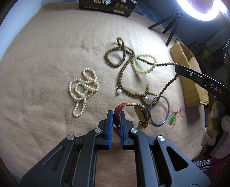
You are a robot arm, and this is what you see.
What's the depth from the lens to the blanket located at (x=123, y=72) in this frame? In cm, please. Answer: 19.2 centimeters
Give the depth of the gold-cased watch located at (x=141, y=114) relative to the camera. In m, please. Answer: 0.126 meters
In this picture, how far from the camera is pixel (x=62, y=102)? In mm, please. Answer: 136 millimeters
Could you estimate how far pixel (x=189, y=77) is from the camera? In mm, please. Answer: 119 millimeters
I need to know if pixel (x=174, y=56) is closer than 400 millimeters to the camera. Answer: yes
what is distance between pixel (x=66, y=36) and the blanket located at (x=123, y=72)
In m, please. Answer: 0.179 meters
